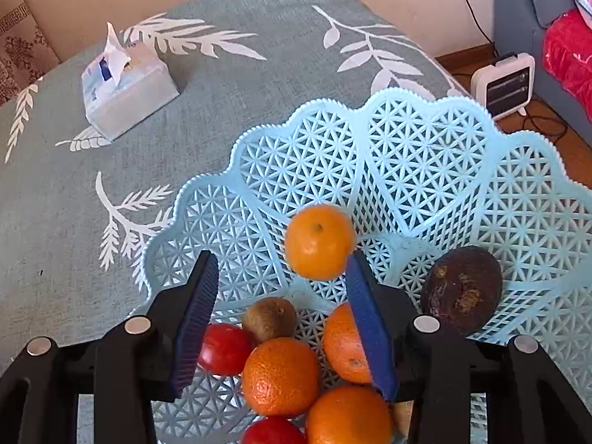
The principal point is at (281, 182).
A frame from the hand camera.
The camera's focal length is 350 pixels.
What translation vector, in centimeters, points from the camera to the small heater? Axes: x right, y down, z forward. -> [78.1, -30.9, 97.7]
Using the camera axes x right, y down, z forward, what are the x, y, z coordinates of the kiwi in centimeters? -> [-0.4, 6.8, 15.3]
